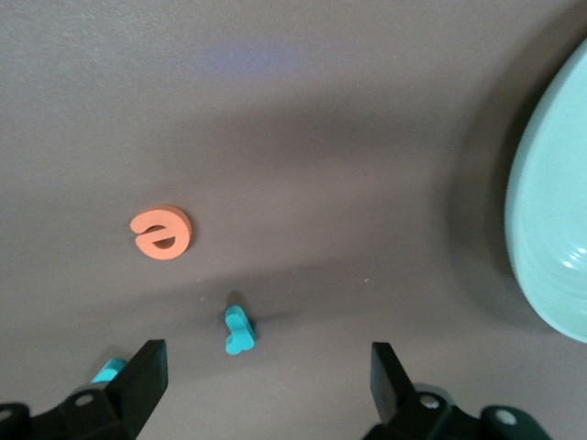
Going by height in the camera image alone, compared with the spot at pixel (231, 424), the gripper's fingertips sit higher.
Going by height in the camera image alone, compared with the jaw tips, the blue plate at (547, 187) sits higher.
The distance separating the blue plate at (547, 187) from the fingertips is 160 millimeters.
